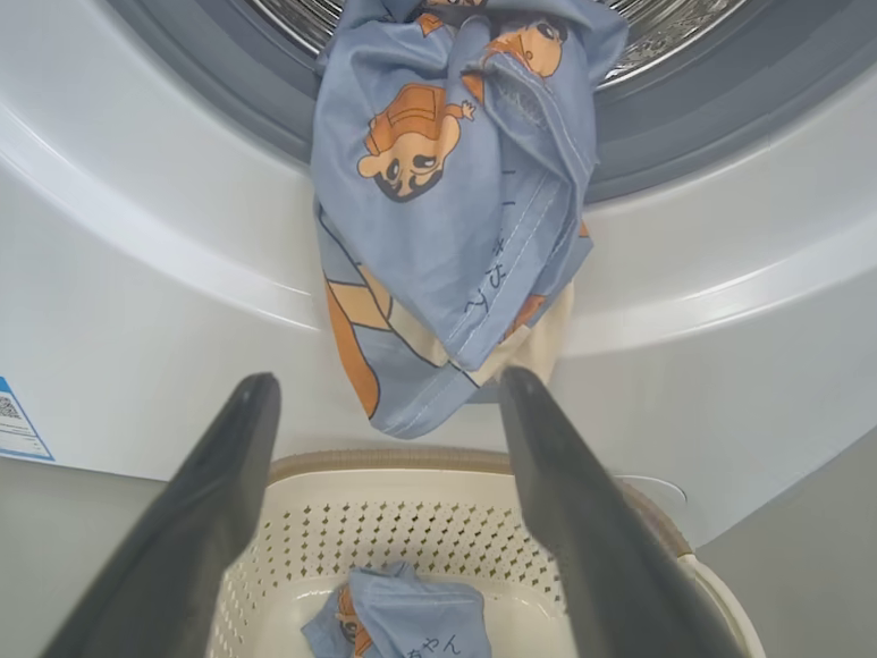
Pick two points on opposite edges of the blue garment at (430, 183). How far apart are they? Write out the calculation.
True span: about 10.1 cm
Edges: (310, 163), (581, 209)
Apparent span = sqrt((581 - 310)^2 + (209 - 163)^2) = 275 px
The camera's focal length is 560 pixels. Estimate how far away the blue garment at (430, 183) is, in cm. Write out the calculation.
Depth = focal length * true span / apparent span = 560 * 10.1 / 275 = 20.6 cm
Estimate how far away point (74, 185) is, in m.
0.247
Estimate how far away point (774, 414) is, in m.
0.310
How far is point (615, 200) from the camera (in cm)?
24.8
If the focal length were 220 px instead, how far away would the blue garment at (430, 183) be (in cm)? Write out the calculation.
Depth = focal length * true span / apparent span = 220 * 10.1 / 275 = 8.1 cm
